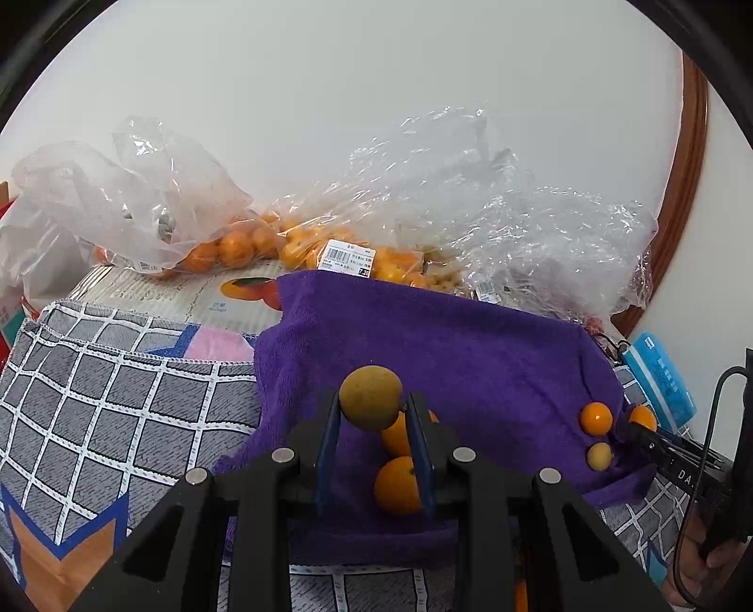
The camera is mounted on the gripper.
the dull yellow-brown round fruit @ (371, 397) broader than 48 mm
No.
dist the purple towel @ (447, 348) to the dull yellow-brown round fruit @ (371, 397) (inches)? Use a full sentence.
The distance of the purple towel @ (447, 348) from the dull yellow-brown round fruit @ (371, 397) is about 6.5 in.
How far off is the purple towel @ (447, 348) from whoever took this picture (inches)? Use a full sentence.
The z-distance from the camera to the purple towel @ (447, 348) is 10.0 in.
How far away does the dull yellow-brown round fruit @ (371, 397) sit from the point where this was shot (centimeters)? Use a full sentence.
The distance from the camera to the dull yellow-brown round fruit @ (371, 397) is 10.6 cm.
